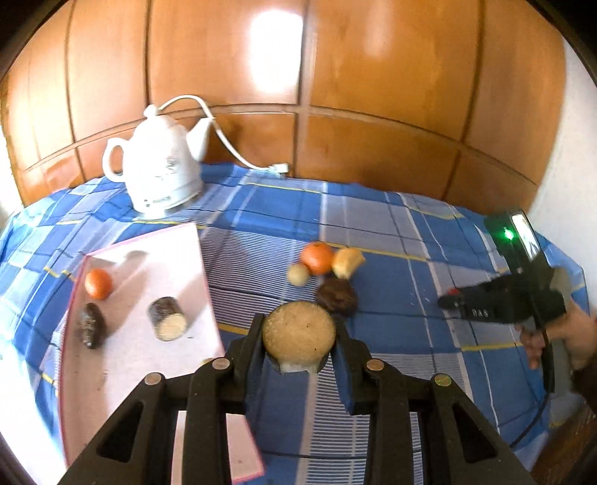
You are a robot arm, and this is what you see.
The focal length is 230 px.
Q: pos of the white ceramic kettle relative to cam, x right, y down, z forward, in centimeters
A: [-21.4, -16.4, 29.5]
